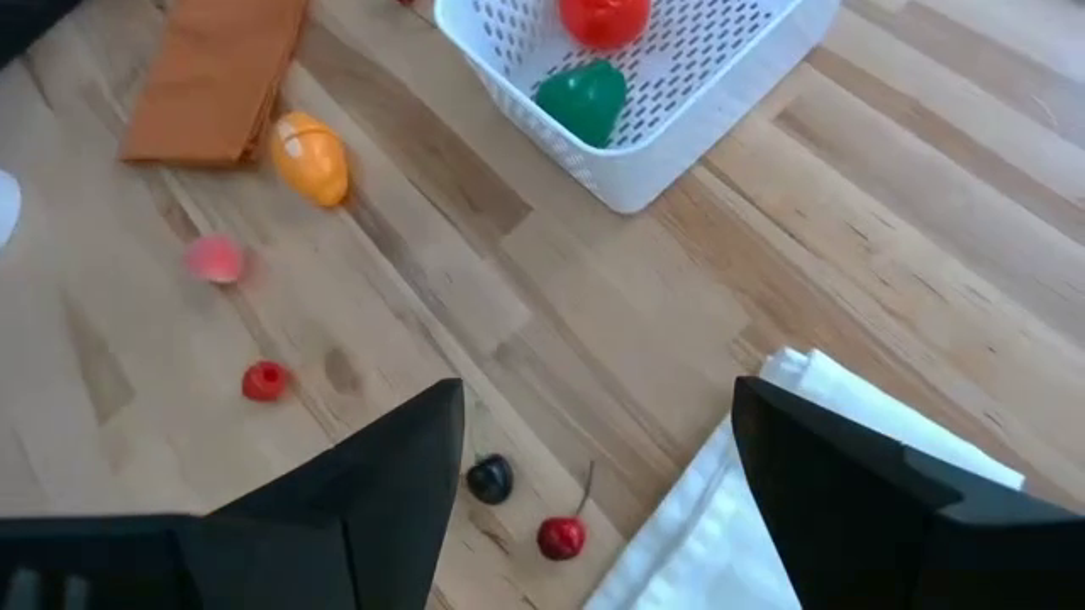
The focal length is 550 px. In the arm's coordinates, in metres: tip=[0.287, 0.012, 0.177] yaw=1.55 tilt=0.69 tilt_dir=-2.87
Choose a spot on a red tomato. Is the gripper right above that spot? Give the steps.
Red tomato: at (607, 26)
Where the gripper would land: (660, 447)
Error right in the image ≈ -0.015 m
Error up in the image ≈ 0.235 m
Image right, in the arm's axes = (cos(yaw), sin(yaw)) = (cos(1.55), sin(1.55)) = (0.021, 1.000)
Image up, in the arm's axes = (-sin(yaw), cos(yaw)) = (-1.000, 0.021)
Move = error right × image right + error up × image up = -0.015 × (0.021, 1.000) + 0.235 × (-1.000, 0.021) = (-0.235, -0.010) m
New position = tip + move = (0.287, 0.012) + (-0.235, -0.010) = (0.052, 0.002) m
Length of the move = √((-0.235)² + (-0.010)²) = 0.235 m
Lined up (within 0.02 m)? 0.235 ≥ 0.02, so no
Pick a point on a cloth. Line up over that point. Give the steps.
Cloth: at (699, 560)
Where the gripper would land: (660, 447)
Error right in the image ≈ 0.015 m
Error up in the image ≈ -0.053 m
Image right, in the arm's axes = (cos(yaw), sin(yaw)) = (cos(1.55), sin(1.55)) = (0.021, 1.000)
Image up, in the arm's axes = (-sin(yaw), cos(yaw)) = (-1.000, 0.021)
Move = error right × image right + error up × image up = 0.015 × (0.021, 1.000) + (-0.053) × (-1.000, 0.021) = (0.053, 0.014) m
New position = tip + move = (0.287, 0.012) + (0.053, 0.014) = (0.340, 0.026) m
Length of the move = √(0.053² + 0.014²) = 0.055 m
Lined up to begin with (within 0.02 m)? 0.055 ≥ 0.02, so no
